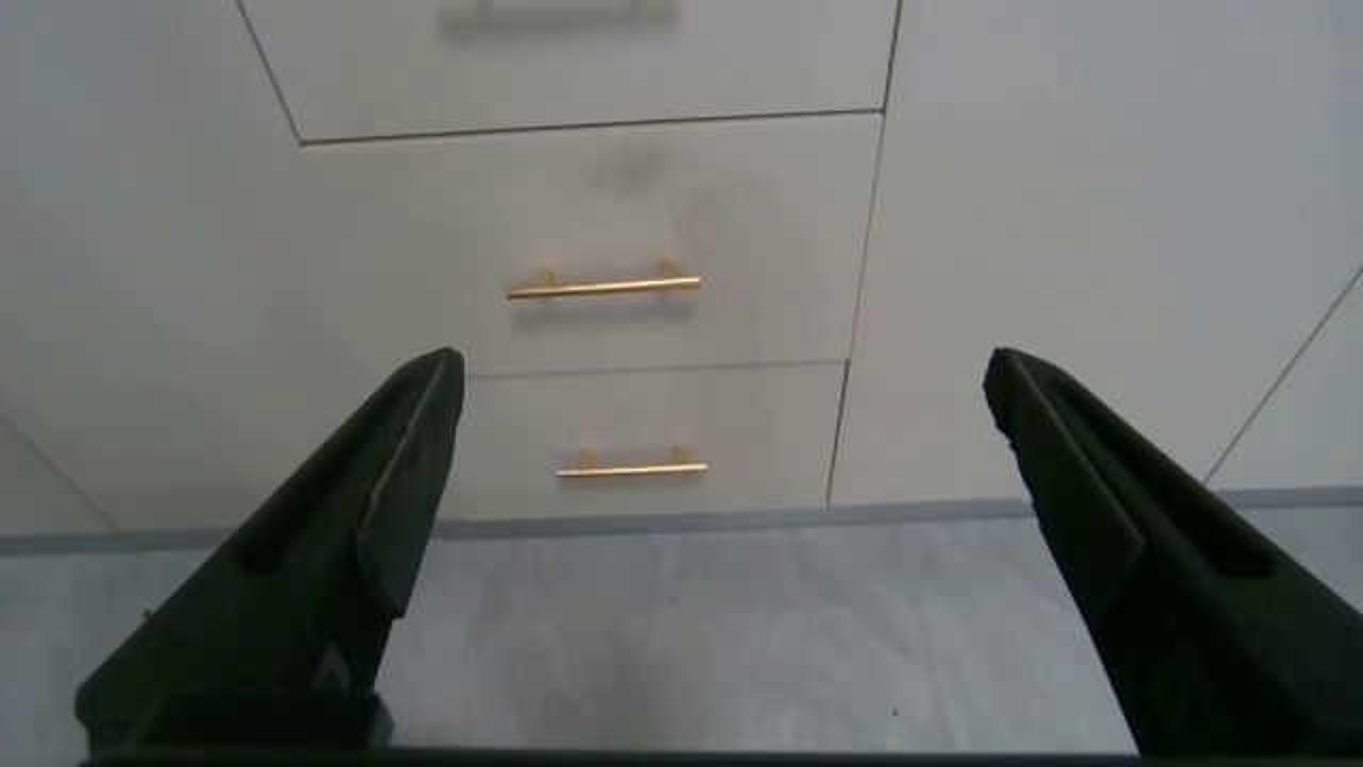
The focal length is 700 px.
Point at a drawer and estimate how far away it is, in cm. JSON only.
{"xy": [405, 67], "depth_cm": 44.9}
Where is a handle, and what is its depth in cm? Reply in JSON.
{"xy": [669, 284], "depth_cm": 55.9}
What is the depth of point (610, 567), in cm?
78.1
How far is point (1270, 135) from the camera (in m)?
0.489
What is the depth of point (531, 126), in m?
0.479
